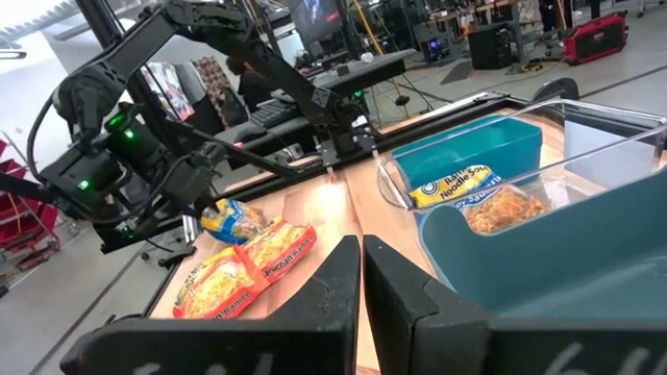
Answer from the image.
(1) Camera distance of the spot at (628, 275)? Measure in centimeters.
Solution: ~28.1 centimeters
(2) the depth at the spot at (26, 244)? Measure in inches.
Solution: ~133.4 inches
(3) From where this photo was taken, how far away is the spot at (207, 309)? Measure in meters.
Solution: ~0.398 meters
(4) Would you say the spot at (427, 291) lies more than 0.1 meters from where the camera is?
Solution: no
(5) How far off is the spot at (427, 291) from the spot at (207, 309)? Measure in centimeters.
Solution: ~39.0 centimeters
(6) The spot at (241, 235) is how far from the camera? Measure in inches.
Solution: ~21.6 inches
